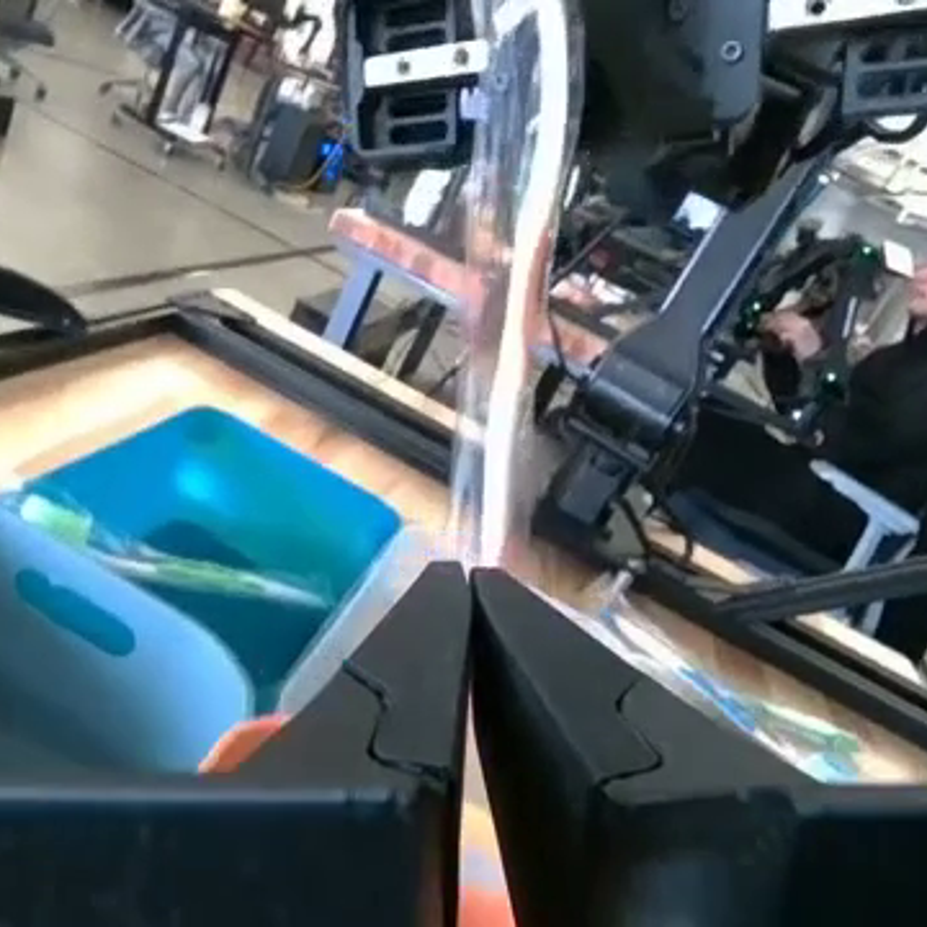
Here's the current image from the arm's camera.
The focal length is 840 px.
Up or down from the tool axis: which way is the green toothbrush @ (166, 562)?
Down.
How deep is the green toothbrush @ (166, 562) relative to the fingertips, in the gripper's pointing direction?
21.9 centimeters.
